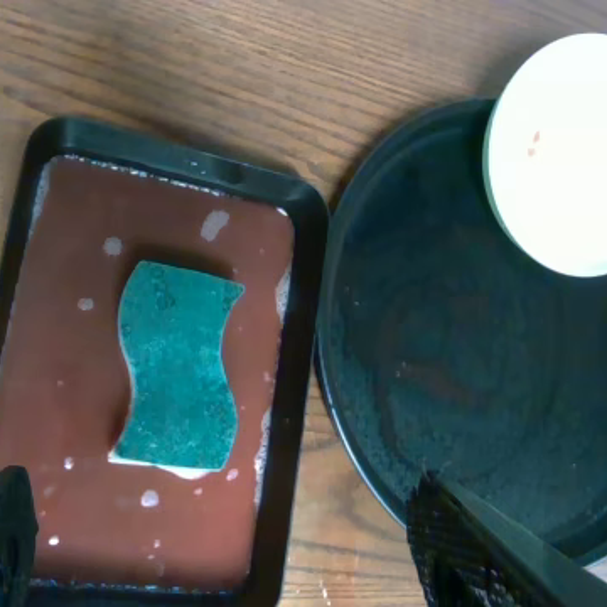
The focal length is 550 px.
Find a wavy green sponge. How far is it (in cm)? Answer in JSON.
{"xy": [176, 363], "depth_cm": 32.2}
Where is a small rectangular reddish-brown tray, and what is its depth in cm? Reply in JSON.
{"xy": [59, 339], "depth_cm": 33.0}
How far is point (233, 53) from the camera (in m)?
0.390
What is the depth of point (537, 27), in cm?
48.0
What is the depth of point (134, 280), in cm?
32.0
